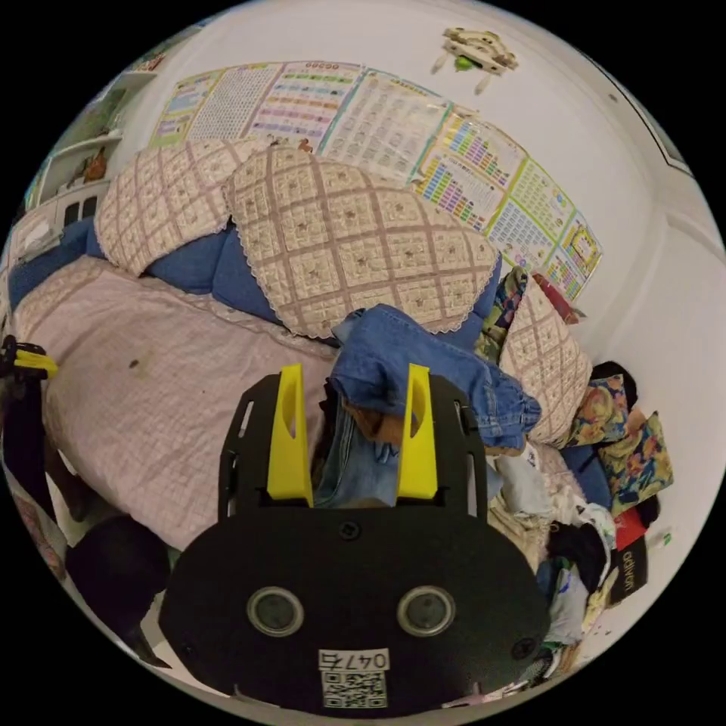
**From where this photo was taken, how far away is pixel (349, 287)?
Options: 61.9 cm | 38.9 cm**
61.9 cm

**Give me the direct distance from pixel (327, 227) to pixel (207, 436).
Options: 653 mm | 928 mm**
653 mm

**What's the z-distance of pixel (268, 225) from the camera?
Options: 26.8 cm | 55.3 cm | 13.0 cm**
55.3 cm

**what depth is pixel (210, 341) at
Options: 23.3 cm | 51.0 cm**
51.0 cm

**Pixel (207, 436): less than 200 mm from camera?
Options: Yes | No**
No

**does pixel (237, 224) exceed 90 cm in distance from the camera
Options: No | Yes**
No

